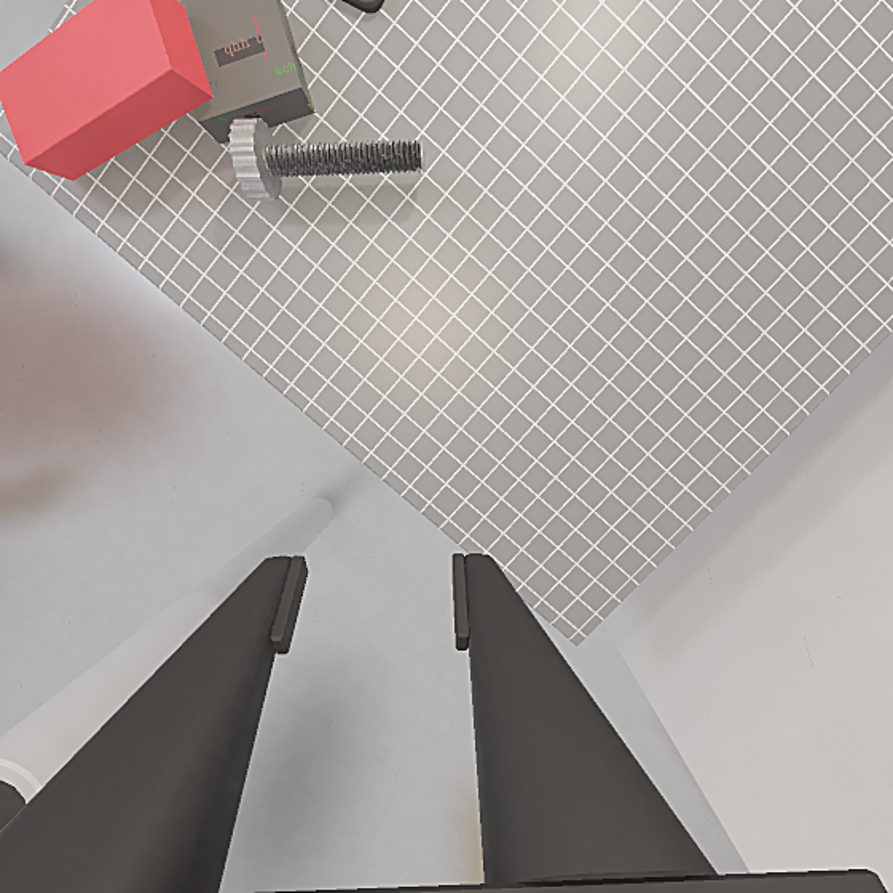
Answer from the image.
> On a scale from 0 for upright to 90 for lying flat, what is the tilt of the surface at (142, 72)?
about 76°
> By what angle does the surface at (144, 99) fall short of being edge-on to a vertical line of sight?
about 0°
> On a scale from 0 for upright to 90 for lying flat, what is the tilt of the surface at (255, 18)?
about 90°
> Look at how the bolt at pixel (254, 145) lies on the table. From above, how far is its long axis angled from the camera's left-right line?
about 1°
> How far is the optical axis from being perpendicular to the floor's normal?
about 82°
